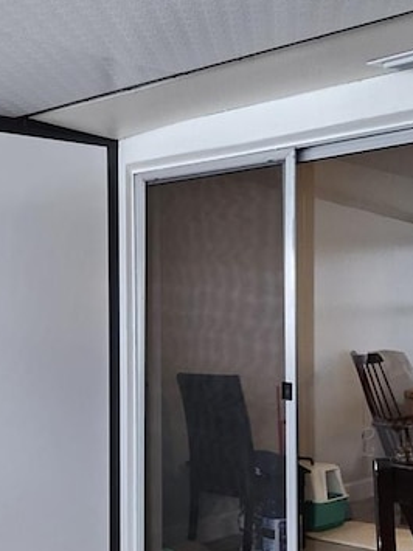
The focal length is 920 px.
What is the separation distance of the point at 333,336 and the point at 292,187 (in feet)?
2.25

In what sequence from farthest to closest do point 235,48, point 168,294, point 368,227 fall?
point 168,294
point 368,227
point 235,48

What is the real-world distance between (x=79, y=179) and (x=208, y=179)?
0.64 metres

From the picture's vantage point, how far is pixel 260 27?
118 inches

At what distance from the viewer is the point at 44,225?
4345mm

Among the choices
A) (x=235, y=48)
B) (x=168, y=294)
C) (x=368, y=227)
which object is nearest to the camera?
(x=235, y=48)

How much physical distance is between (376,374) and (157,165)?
1575 millimetres

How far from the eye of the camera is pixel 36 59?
3.25 metres

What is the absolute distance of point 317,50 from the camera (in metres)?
3.27

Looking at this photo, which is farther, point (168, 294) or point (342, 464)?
point (168, 294)

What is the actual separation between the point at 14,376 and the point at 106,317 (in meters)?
0.65

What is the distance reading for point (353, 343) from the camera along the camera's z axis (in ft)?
12.7

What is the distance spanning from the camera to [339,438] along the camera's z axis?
3903mm

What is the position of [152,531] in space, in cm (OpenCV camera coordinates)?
(-28, 132, 466)

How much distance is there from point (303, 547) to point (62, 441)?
1.24 metres

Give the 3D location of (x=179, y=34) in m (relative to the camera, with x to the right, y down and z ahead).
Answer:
(-0.09, -0.79, 3.05)

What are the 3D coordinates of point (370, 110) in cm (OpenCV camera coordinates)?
(64, -65, 370)

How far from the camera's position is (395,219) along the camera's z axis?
3.74 m

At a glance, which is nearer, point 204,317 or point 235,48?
point 235,48

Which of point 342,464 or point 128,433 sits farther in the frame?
point 128,433

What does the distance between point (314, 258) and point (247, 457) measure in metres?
0.97

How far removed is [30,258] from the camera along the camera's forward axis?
427 cm

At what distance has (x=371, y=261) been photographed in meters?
3.81
